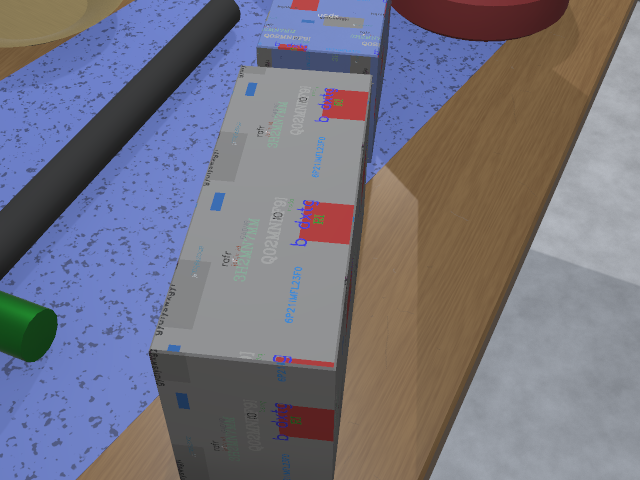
Is it pixel <234, 337> or pixel <214, 182> that's closer to the camera?
A) pixel <214, 182>
B) pixel <234, 337>
=> B) pixel <234, 337>
Is it the box near <268, 282> or pixel <248, 154> that's closer to the camera?
A) the box near <268, 282>
B) pixel <248, 154>
=> A) the box near <268, 282>
Is it pixel <444, 365> or pixel <354, 185> that's closer to the camera?
A) pixel <354, 185>
B) pixel <444, 365>
=> A) pixel <354, 185>
